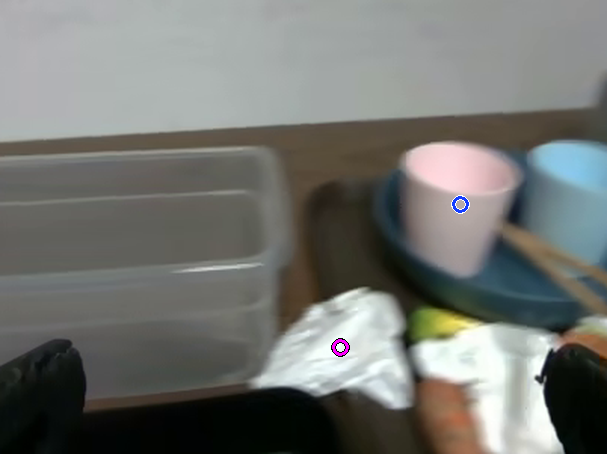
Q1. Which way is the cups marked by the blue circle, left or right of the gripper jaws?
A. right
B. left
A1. A.

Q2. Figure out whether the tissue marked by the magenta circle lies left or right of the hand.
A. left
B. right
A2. B.

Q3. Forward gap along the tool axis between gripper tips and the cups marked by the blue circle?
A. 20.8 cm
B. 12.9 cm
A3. A.

